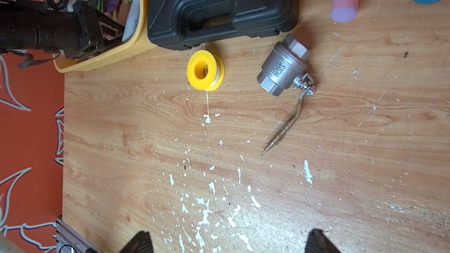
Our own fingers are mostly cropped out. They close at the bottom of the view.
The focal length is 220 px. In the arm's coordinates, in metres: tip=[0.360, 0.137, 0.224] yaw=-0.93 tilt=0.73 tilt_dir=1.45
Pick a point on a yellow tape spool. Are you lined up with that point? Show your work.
Yellow tape spool: pixel (207, 67)
Going straight down, the gripper lands at: (320, 165)
Gap right in the image ≈ -0.179 m
Gap up in the image ≈ 0.136 m
Image right, in the arm's axes = (cos(yaw), sin(yaw)) = (cos(-0.93), sin(-0.93)) = (0.598, -0.802)
Image up, in the arm's axes = (-sin(yaw), cos(yaw)) = (0.802, 0.598)
Move = gap right × image right + gap up × image up = -0.179 × (0.598, -0.802) + 0.136 × (0.802, 0.598) = (0.002, 0.225) m
Target = tip + move = (0.360, 0.137) + (0.002, 0.225) = (0.362, 0.362) m
Length of the move = √(0.002² + 0.225²) = 0.225 m
Lined up (within 0.02 m)? 0.225 ≥ 0.02, so no
